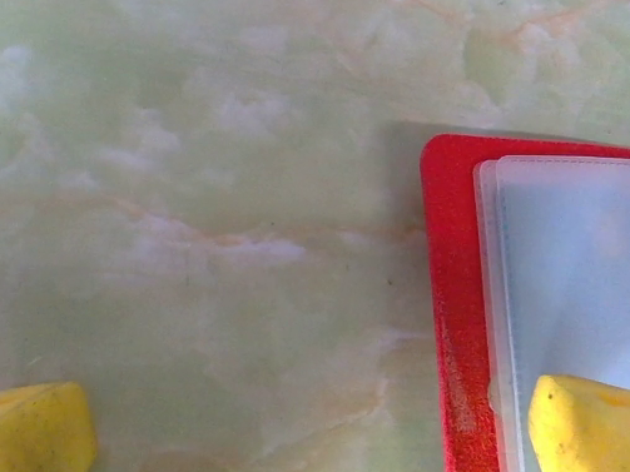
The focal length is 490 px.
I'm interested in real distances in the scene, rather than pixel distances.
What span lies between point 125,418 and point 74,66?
7.2 centimetres

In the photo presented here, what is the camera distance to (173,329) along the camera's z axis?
0.10 m

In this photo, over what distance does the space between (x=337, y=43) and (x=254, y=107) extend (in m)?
0.03

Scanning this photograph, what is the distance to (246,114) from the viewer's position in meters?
0.11

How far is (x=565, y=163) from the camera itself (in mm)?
120

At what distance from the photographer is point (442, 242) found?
111mm

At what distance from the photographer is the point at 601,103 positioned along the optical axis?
0.13 m

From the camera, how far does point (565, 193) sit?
0.388ft

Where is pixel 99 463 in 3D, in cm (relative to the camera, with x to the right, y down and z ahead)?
(-4.0, 4.3, 9.2)

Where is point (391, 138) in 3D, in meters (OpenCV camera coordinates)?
(0.018, -0.023, 0.115)

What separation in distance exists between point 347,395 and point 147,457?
41 millimetres

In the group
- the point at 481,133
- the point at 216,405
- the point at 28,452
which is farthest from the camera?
the point at 481,133

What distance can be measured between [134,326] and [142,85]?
0.165 feet

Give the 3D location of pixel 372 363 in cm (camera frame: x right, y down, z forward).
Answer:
(1.2, 2.7, 10.7)

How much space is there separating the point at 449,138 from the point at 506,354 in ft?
0.17

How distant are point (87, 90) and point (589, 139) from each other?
123 mm

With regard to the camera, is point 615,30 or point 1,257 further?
point 615,30

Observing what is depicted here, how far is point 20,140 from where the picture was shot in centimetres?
9.5

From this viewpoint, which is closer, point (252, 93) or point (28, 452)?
point (28, 452)

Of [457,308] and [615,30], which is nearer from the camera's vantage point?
[457,308]

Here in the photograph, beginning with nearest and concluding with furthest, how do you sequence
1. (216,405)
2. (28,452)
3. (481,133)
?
(28,452) → (216,405) → (481,133)

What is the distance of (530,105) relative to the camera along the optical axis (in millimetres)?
126

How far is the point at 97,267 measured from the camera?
0.315 ft
